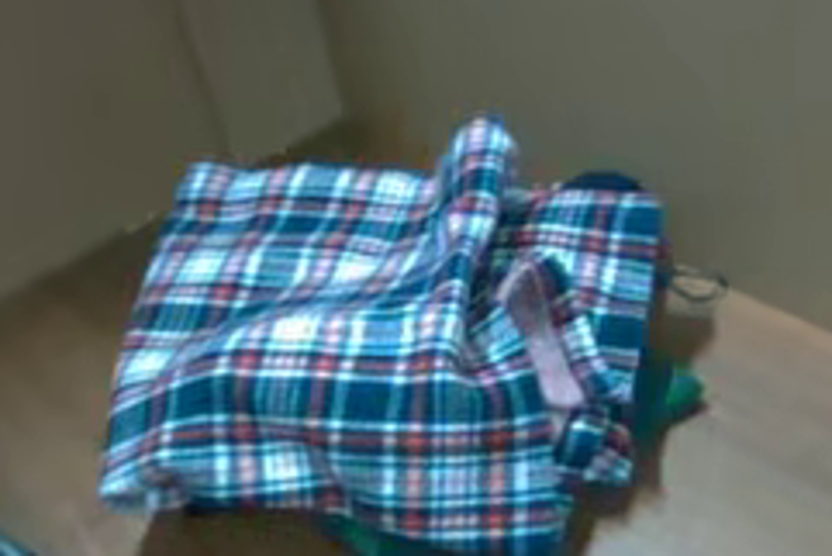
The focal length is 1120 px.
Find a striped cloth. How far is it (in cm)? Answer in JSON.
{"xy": [340, 388], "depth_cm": 51.8}
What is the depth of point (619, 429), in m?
0.549
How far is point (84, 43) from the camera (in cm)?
76.2
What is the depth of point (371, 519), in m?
0.528
